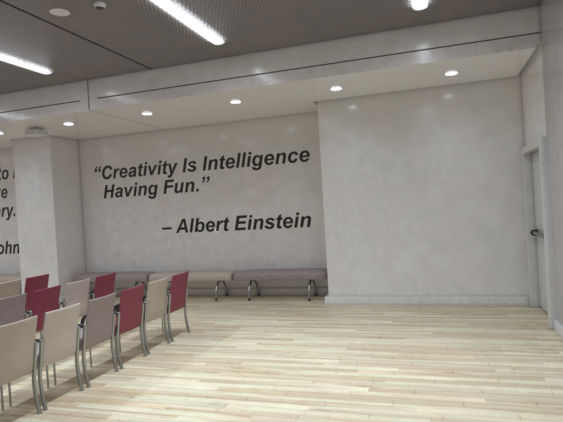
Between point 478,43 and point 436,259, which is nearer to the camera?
point 478,43

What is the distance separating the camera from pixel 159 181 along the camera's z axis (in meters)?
10.4

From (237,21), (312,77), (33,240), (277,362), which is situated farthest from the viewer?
(33,240)

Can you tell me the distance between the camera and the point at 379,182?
813 centimetres

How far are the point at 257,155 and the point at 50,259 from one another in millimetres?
4869

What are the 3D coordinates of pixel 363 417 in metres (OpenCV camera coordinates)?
(0.65, 1.65, 3.90)

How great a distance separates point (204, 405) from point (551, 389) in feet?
9.95

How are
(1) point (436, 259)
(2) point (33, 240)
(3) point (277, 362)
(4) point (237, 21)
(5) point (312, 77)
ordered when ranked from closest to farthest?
(3) point (277, 362) < (4) point (237, 21) < (5) point (312, 77) < (1) point (436, 259) < (2) point (33, 240)

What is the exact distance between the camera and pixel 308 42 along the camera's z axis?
6822 mm

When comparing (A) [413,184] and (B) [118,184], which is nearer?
(A) [413,184]

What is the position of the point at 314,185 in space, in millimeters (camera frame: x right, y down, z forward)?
(627, -488, 9349)

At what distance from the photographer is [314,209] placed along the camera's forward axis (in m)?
9.36

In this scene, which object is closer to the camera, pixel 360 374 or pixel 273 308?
pixel 360 374

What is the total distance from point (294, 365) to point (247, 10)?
4025 millimetres

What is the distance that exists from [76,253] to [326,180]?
5959 mm

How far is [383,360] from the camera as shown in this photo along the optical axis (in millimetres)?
5283

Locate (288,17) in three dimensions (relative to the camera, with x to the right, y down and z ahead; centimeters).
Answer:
(8, -234, 589)

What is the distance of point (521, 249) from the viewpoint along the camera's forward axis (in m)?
7.51

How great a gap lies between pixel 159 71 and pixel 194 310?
407cm

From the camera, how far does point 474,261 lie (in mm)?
7718

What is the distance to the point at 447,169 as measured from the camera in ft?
25.6

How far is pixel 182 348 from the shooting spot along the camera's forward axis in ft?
20.4

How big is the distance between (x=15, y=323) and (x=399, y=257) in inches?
228
